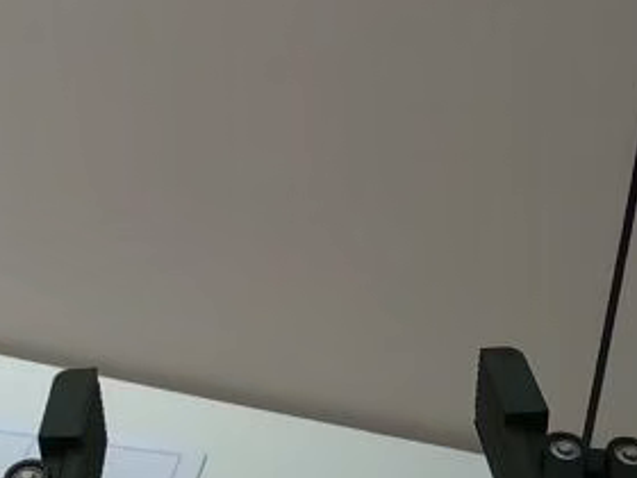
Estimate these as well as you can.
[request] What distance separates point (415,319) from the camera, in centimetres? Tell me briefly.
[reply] Measured from the camera, point (415,319) is 46.1 centimeters away.
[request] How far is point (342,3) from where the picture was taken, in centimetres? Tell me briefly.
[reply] Looking through the camera, point (342,3) is about 38.9 centimeters away.
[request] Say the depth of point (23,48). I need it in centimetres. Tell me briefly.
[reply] The camera sees point (23,48) at a depth of 44.0 centimeters.
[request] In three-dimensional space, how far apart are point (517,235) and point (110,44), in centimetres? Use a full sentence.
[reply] The segment joining point (517,235) and point (110,44) has a length of 21.5 centimeters.
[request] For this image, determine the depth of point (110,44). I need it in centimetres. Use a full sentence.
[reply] Seen from the camera, point (110,44) lies at a depth of 42.6 centimeters.
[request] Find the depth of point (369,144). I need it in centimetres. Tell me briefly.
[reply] The z-distance from the camera to point (369,144) is 41.9 centimeters.
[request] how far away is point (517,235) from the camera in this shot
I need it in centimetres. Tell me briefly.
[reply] The photo places point (517,235) at a depth of 42.3 centimeters.
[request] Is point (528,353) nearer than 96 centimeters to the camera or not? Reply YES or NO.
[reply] YES
